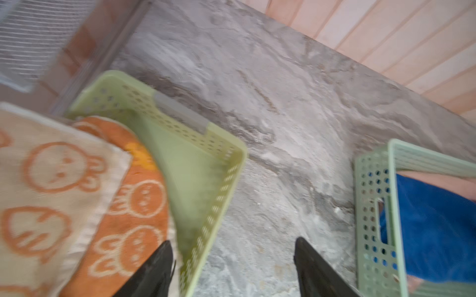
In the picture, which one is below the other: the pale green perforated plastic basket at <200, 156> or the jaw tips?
In the picture, the jaw tips are below the pale green perforated plastic basket at <200, 156>.

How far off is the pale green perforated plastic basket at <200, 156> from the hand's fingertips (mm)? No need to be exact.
That's about 205 mm.

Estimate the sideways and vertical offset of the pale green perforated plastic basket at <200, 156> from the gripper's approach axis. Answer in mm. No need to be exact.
Go 52 mm to the left and 46 mm down.

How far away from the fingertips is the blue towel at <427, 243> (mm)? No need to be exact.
Estimated at 432 mm.

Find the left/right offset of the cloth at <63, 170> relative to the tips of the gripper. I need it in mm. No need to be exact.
Estimate: 171 mm to the left.

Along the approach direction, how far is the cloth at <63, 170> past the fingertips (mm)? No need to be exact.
Still 85 mm.

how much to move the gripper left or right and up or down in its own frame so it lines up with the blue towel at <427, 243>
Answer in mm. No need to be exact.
The alignment correction needed for the blue towel at <427, 243> in gripper coordinates is 362 mm to the right and 190 mm down.

